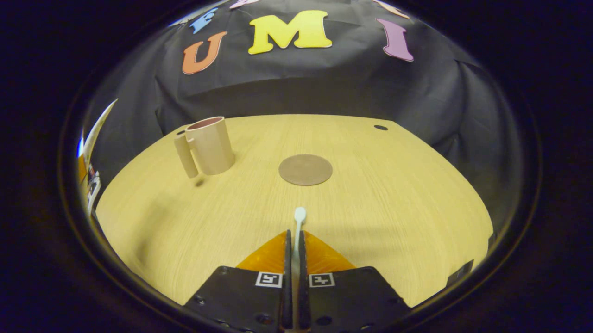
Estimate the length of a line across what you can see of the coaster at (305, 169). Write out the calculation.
True size ≈ 10.0 cm
Edges: (278, 170), (332, 170)
Size in pixels = 332 - 278 = 54 px
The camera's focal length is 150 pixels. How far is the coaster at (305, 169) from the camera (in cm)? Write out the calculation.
Depth = focal length · true size / size in pixels = 150 · 10.0 / 54 = 27.8 cm
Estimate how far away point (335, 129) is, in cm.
45.1
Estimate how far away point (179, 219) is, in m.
0.17
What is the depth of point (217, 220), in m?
0.18
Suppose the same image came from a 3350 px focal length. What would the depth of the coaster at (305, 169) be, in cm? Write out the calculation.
Depth = focal length · true size / size in pixels = 3350 · 10.0 / 54 = 620.4 cm
